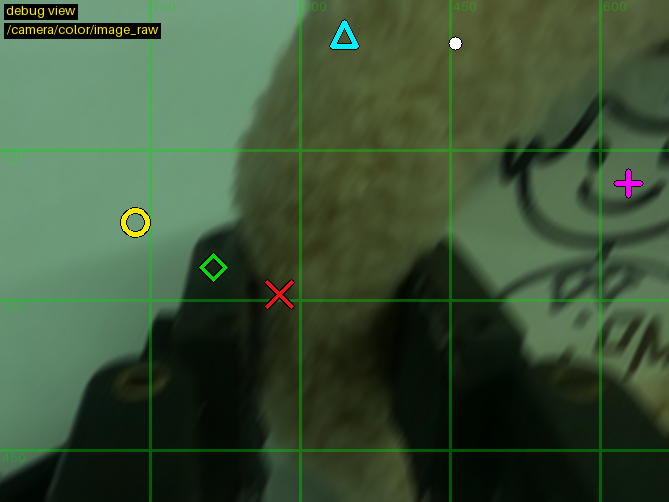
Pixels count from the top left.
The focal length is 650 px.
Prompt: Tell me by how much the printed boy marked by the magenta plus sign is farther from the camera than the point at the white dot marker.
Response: 0.032 metres

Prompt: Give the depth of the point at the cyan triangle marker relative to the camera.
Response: 0.086 metres

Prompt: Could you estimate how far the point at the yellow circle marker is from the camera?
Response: 0.182 metres

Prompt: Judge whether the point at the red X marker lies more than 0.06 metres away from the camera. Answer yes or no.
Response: yes

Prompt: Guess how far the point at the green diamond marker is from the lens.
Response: 0.092 metres

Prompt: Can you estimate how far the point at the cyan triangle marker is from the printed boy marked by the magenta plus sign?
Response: 0.059 metres

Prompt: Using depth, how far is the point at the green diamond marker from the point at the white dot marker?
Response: 0.044 metres

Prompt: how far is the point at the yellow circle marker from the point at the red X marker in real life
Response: 0.100 metres

